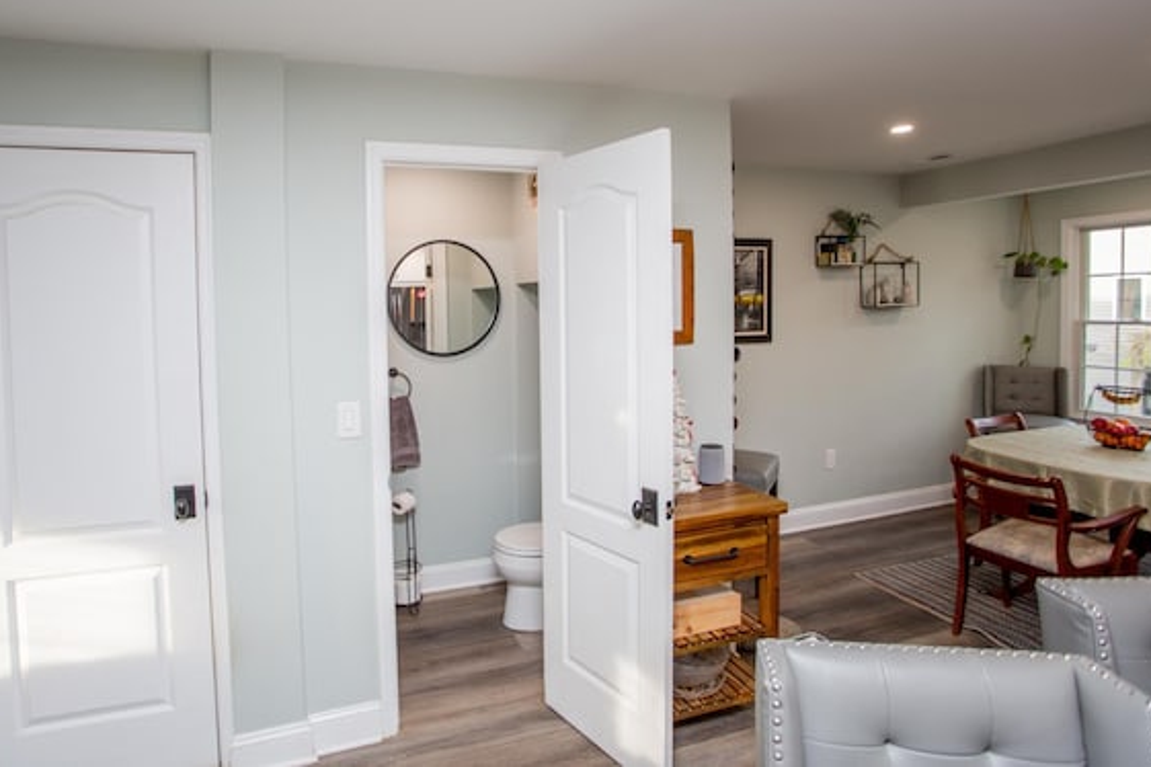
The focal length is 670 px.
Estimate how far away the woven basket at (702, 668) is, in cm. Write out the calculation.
Opposite edges: (673, 663), (728, 663)
Physical size ≈ 20.8 cm
Size in pixels = 728 − 673 = 55 px
Depth = focal length × physical size ÷ size in pixels = 670 × 20.8 ÷ 55 = 253.4 cm
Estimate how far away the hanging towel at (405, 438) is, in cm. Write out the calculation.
Opposite edges: (401, 395), (406, 471)
Physical size ≈ 38.7 cm
Size in pixels = √((406 − 401)² + (471 − 395)²) = 76 px
Depth = focal length × physical size ÷ size in pixels = 670 × 38.7 ÷ 76 = 341.2 cm
